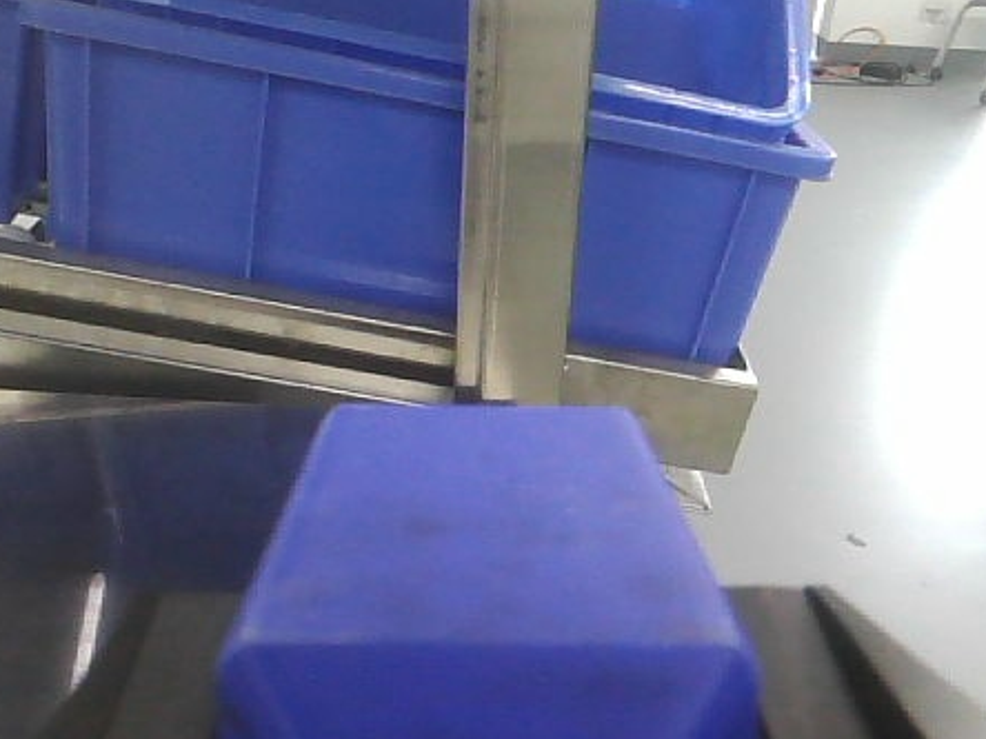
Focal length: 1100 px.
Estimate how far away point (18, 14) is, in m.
0.613
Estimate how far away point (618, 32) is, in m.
0.899
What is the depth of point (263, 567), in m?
0.092
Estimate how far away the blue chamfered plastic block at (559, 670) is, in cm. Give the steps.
Real span: about 3.9 cm
Edges: (220, 670), (756, 670)
Span in the image = 756 - 220 = 536 px
Distance from the camera = focal length * real span / span in the image = 1100 * 3.9 / 536 = 8.0 cm
